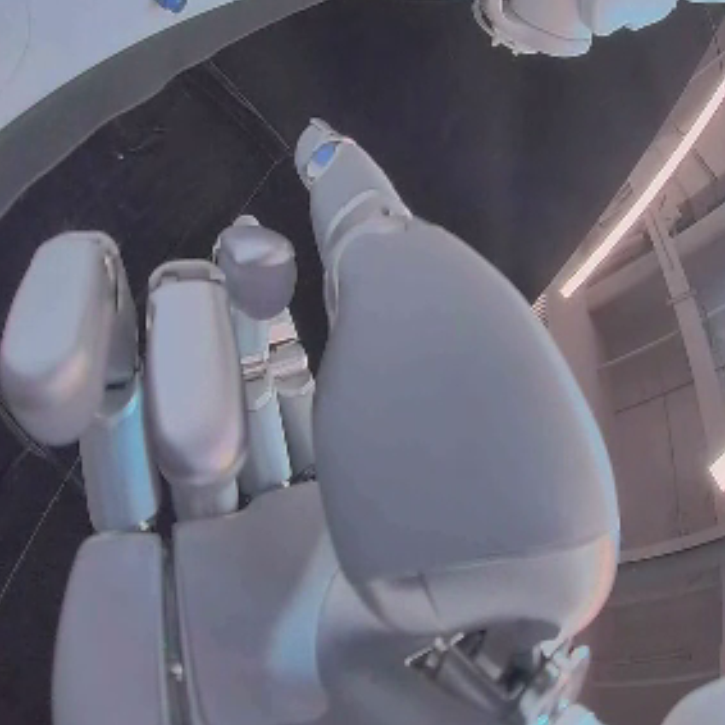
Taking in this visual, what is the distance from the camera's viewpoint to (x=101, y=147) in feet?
1.84

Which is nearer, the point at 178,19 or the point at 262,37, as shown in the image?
the point at 178,19

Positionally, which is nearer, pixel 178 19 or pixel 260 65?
pixel 178 19

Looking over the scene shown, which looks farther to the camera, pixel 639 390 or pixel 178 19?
pixel 639 390

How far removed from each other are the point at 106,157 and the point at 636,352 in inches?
130.54

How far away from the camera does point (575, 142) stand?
36.03 inches

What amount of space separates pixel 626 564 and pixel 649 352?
4.556 ft

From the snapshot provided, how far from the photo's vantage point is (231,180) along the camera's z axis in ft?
2.58

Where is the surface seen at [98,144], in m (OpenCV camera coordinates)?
(-0.587, -0.355, 0.555)

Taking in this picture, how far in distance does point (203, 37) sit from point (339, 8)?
2.156 feet

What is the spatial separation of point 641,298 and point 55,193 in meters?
3.48

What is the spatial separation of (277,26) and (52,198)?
0.67m

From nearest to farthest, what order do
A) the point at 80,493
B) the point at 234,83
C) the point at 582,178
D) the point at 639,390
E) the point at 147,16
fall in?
the point at 147,16 < the point at 80,493 < the point at 234,83 < the point at 582,178 < the point at 639,390

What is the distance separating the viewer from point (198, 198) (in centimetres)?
73.2

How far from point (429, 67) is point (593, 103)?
1.872 ft

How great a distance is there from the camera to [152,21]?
0.18 meters

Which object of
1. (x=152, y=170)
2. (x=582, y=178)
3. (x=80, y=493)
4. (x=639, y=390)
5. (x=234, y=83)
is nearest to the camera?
(x=80, y=493)

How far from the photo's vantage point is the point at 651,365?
7.243 ft

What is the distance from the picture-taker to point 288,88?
836 millimetres

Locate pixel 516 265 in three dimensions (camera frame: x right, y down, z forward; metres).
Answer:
(0.579, -0.274, 1.199)

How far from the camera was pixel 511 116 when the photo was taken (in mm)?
881

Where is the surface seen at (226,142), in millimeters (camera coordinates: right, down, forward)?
(-359, -451, 777)

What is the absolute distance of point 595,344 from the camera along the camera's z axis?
2.57 metres
